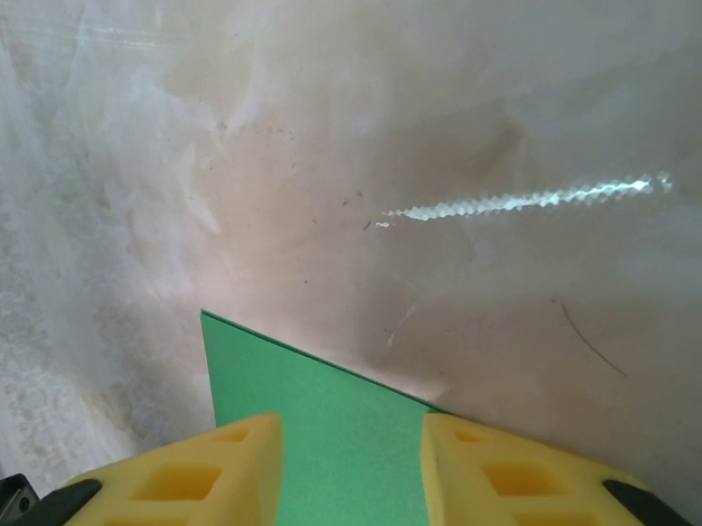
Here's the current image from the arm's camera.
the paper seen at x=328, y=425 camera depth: 11 cm
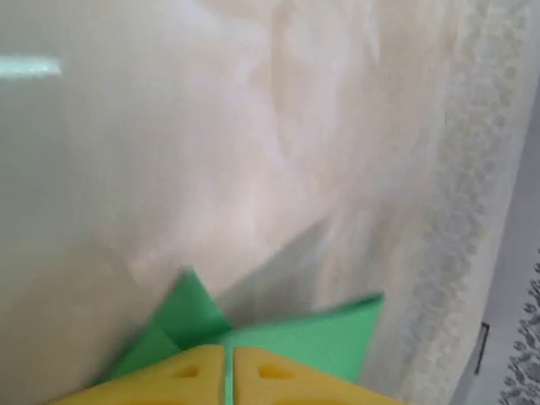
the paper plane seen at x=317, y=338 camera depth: 14 cm
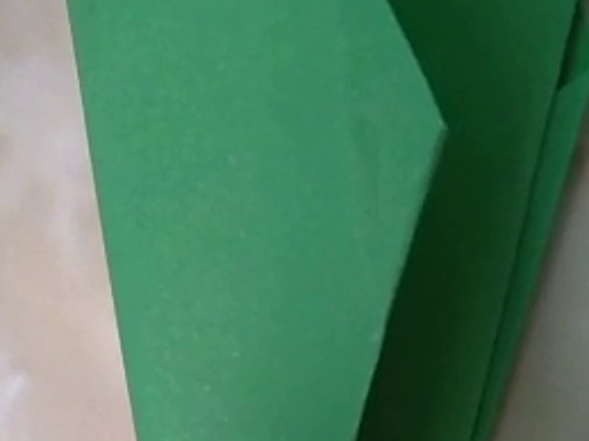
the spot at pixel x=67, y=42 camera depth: 12 cm
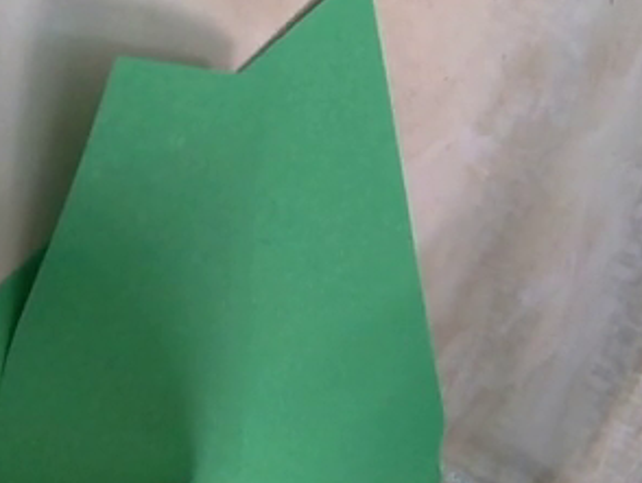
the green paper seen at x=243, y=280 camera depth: 9 cm
